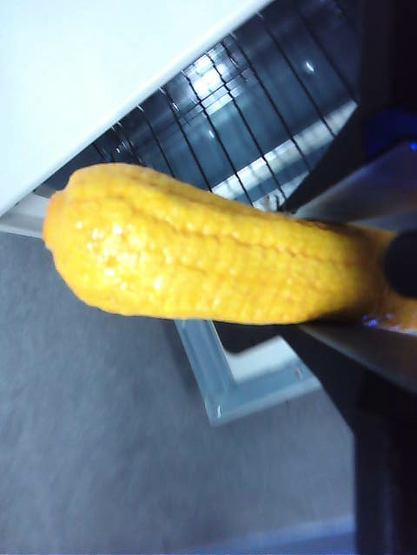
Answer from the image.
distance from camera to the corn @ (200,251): 4 inches
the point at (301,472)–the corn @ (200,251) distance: 12 inches
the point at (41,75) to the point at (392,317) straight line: 8 inches
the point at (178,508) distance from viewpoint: 15 inches
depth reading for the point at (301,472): 13 inches
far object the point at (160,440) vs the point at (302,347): the point at (160,440)
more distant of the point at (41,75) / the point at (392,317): the point at (41,75)
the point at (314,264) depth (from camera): 4 inches
